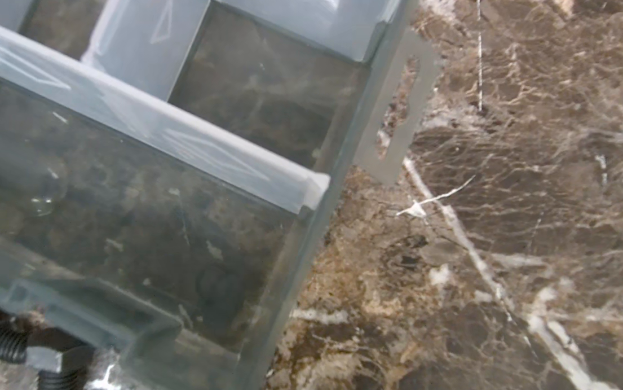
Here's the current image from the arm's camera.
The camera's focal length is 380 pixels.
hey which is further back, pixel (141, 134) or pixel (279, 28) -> Pixel (279, 28)
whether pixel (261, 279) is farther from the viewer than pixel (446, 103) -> No
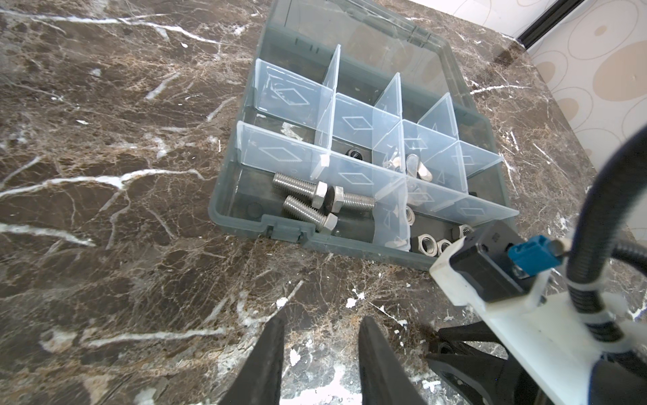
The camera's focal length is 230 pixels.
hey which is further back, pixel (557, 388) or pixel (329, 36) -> Pixel (329, 36)
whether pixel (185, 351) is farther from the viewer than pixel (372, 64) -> No
